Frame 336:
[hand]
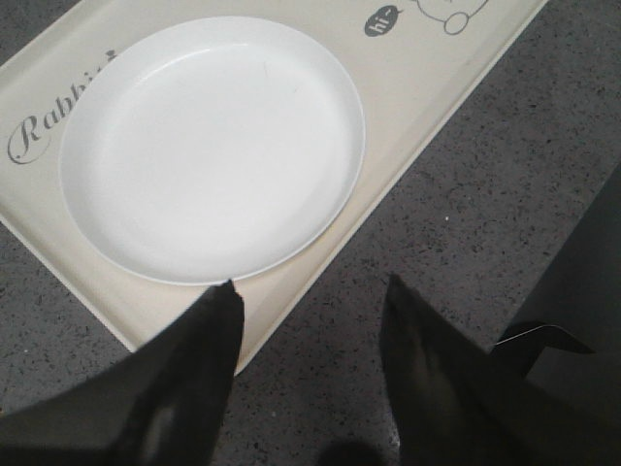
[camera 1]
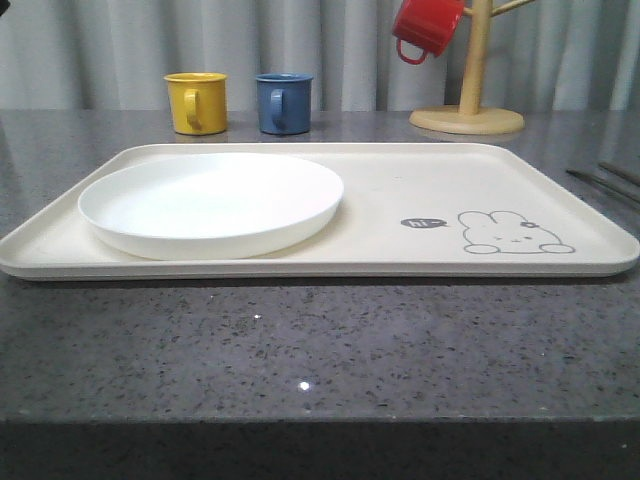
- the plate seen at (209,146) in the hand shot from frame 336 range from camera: 30.5 cm.
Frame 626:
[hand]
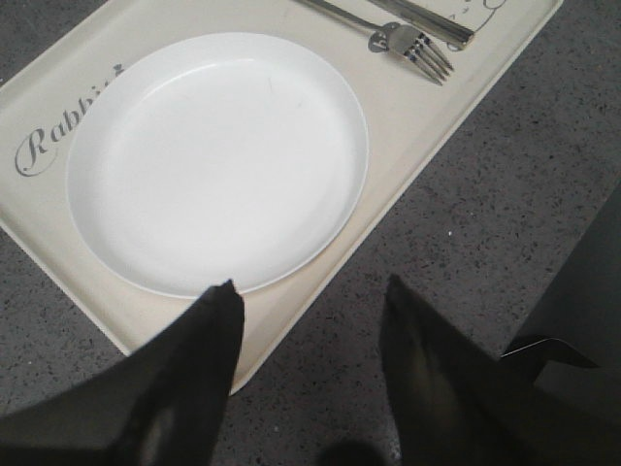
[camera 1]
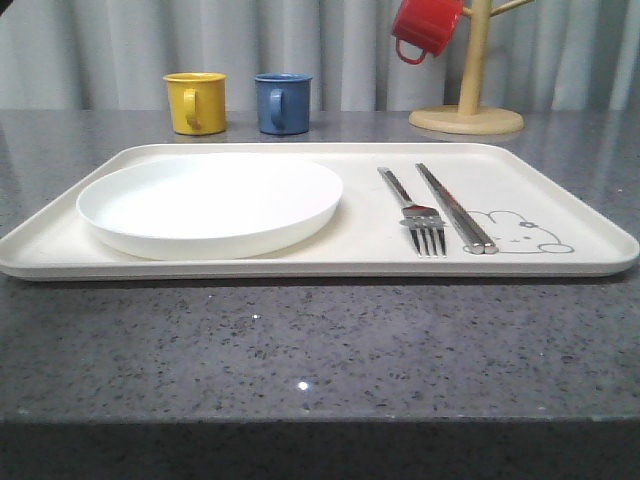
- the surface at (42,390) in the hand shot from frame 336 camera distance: 25.5 cm.
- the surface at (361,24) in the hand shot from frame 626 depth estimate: 34.6 cm.
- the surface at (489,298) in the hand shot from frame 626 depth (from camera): 26.0 cm.
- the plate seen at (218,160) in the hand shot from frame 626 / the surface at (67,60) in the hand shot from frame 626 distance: 15.0 cm.
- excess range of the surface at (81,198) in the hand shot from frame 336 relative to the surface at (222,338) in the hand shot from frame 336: 18.0 cm.
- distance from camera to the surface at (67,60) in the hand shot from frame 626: 35.3 cm.
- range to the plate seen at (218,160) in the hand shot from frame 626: 30.7 cm.
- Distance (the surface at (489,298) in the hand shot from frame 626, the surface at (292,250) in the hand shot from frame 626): 11.2 cm.
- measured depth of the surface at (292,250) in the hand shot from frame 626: 27.6 cm.
